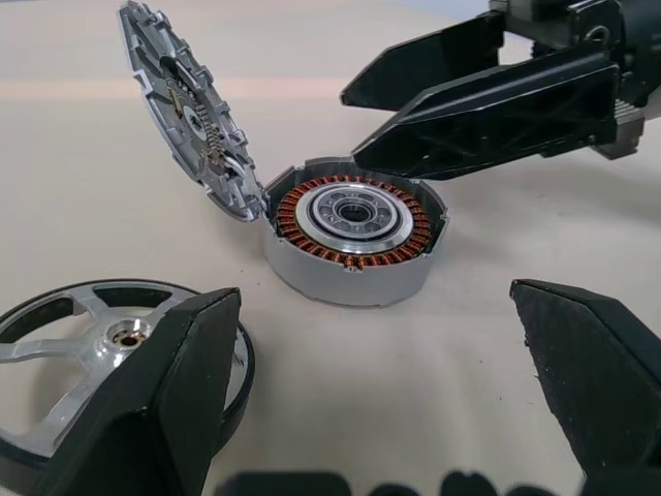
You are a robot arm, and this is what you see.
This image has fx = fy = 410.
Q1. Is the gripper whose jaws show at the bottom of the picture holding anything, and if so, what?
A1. Nothing, its jaws are open

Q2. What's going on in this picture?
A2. An opened round motor with copper windings sits on a pale table beside a spoked wheel, with black gripper fingers reaching in from the edges.

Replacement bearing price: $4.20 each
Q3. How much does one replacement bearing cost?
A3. One replacement bearing costs $4.20.

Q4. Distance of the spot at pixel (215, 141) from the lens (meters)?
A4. 0.158 m

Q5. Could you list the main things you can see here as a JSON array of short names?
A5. ["spoked wheel", "round grey motor housing with copper windings", "grey cover with gear-like edge", "black gripper jaws at the bottom", "second black gripper at the top right", "pale tabletop"]

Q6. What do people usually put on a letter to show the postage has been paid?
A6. A stamp

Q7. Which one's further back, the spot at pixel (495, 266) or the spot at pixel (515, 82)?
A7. The spot at pixel (495, 266)

